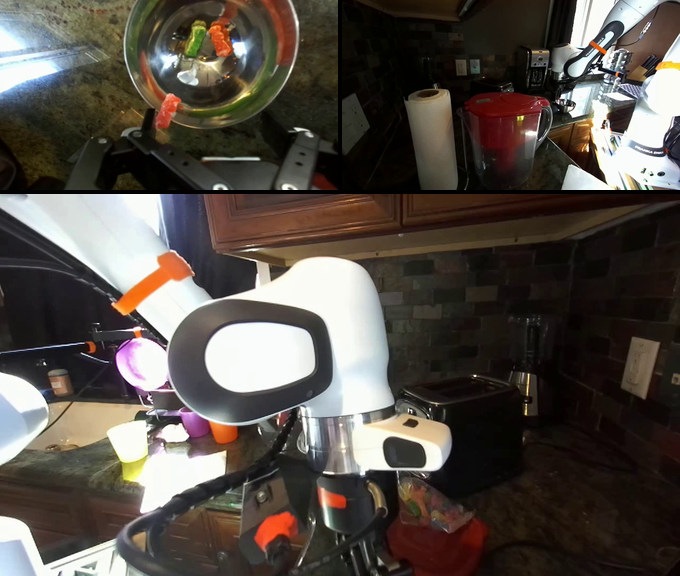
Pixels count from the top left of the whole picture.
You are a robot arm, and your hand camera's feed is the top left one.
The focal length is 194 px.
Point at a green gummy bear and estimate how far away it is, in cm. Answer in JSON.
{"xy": [196, 39], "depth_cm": 18.3}
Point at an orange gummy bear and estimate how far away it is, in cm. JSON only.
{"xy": [222, 41], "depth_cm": 17.9}
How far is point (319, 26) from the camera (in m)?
0.169
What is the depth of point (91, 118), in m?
0.262
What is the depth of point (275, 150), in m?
0.136
